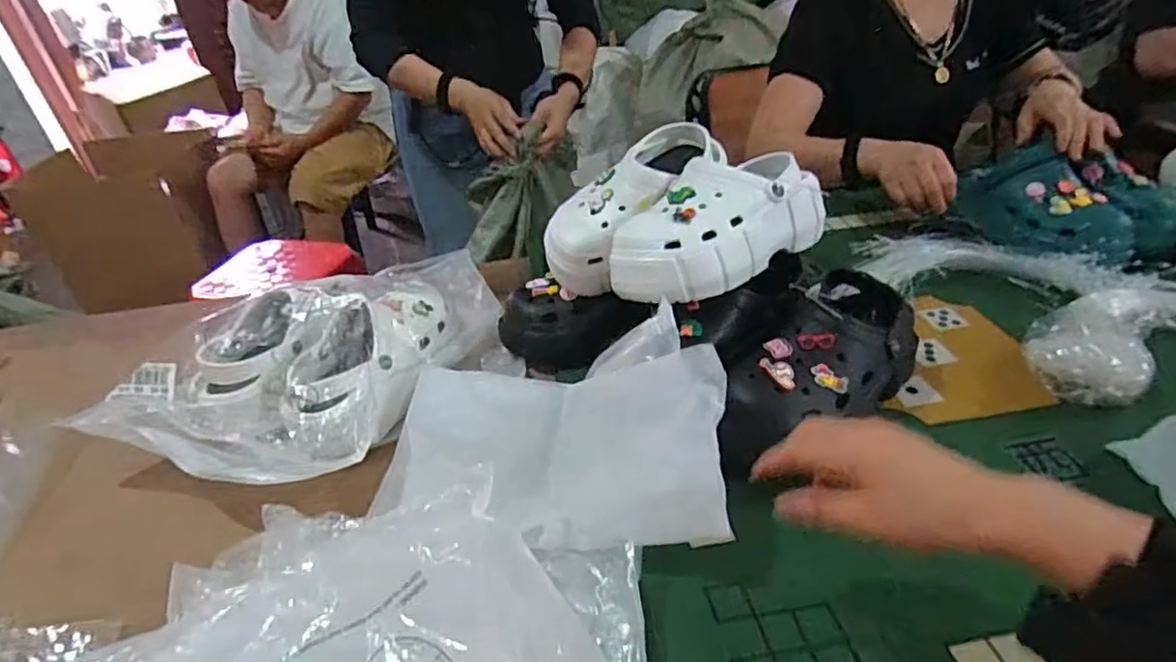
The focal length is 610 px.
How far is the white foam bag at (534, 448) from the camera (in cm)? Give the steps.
Edge pixels: (368, 512), (725, 491)
True span ~ 32.1 cm
Apparent span = sqrt((725 - 368)**2 + (512 - 491)**2) = 358 px
Distance = focal length * true span / apparent span = 610 * 32.1 / 358 = 54.7 cm
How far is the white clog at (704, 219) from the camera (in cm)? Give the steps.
Edge pixels: (612, 288), (816, 177)
True span ~ 24.7 cm
Apparent span = sqrt((816 - 612)**2 + (288 - 177)**2) = 232 px
Distance = focal length * true span / apparent span = 610 * 24.7 / 232 = 64.9 cm
